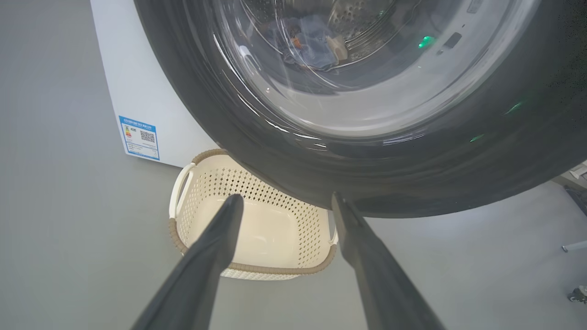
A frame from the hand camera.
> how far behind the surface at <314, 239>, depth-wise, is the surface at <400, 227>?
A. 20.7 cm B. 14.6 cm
A
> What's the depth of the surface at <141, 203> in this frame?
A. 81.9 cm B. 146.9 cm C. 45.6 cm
C
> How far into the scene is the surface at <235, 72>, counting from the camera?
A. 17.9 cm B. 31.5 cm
B
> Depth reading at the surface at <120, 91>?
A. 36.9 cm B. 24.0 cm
A
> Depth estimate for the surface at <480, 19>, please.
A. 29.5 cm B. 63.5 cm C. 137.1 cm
A
